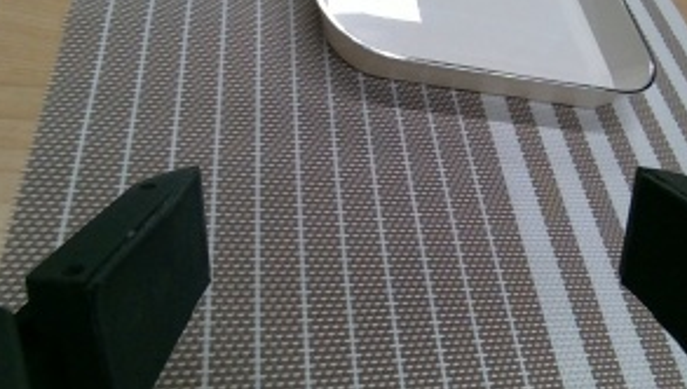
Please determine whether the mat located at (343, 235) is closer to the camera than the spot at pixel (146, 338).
nope

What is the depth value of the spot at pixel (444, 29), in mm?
roughly 215 millimetres

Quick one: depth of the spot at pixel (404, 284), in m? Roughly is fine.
roughly 0.15 metres

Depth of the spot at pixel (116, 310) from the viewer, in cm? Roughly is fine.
roughly 7 centimetres

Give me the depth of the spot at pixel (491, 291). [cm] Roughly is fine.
roughly 16 centimetres

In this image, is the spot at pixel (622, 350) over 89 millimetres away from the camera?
yep

